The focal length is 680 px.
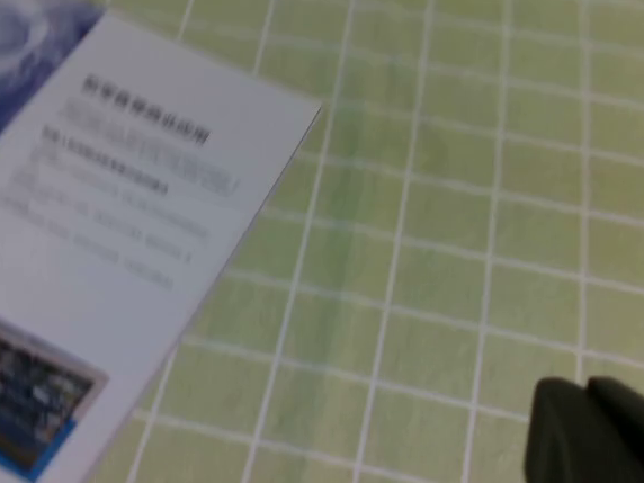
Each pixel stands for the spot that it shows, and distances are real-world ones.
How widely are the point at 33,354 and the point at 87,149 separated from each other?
11.2 cm

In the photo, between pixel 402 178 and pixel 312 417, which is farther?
pixel 402 178

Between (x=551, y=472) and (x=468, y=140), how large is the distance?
0.30 m

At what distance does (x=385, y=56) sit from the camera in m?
0.41

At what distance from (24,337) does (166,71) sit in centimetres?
16.7

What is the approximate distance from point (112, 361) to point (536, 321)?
20.7 cm

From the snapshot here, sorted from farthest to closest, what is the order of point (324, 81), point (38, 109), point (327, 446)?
point (324, 81)
point (38, 109)
point (327, 446)

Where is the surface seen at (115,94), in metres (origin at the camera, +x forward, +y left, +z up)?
(0.379, 0.114, 0.082)

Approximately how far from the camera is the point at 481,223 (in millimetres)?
367

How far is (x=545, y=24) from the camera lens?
17.05 inches

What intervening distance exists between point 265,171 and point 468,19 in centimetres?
17.0

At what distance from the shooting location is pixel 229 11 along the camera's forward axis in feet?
1.37

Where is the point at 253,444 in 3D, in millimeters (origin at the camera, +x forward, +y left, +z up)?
(308, 31, -91)

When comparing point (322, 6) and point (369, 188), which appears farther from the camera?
point (322, 6)

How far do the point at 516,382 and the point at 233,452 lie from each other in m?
0.14

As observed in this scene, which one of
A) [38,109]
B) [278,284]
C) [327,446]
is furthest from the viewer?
[38,109]

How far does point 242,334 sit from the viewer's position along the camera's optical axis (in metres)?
0.33

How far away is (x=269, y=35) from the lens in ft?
1.35

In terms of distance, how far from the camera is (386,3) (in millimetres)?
431

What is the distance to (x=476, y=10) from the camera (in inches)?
17.10

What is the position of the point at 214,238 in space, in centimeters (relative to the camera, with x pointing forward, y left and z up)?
(34.8, 5.5, 0.2)

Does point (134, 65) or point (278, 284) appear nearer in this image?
point (278, 284)

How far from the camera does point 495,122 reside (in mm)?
397
